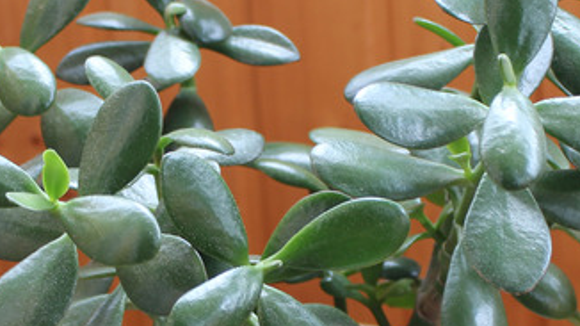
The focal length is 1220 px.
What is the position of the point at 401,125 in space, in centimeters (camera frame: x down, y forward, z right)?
(-2, 58, 5)

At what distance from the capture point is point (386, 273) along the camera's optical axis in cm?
88

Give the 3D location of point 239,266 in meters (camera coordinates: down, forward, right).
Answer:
(0.05, 0.62, -0.03)

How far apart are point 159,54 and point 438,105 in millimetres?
226

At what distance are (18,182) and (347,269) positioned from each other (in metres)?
0.19

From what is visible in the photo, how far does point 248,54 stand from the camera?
0.81 m

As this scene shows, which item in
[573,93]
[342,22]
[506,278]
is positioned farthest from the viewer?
[342,22]

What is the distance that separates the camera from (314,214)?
68 centimetres

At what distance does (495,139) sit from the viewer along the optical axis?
55 centimetres

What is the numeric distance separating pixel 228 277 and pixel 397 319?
1148 millimetres

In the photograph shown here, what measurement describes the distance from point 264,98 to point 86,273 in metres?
0.91

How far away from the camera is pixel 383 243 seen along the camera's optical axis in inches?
24.1

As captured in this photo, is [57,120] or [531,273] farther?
[57,120]

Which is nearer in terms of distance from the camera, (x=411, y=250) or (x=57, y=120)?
(x=57, y=120)

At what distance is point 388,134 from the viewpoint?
583 mm

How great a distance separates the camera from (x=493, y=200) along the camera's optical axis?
0.58 meters

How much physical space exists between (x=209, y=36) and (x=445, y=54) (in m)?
0.17

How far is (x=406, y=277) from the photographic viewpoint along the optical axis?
889mm

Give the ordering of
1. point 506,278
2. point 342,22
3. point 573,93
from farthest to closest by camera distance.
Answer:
point 342,22 → point 573,93 → point 506,278

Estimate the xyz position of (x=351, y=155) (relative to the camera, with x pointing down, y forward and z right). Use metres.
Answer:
(0.00, 0.63, 0.03)

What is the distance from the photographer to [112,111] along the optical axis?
589mm

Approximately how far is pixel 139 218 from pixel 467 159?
0.23m
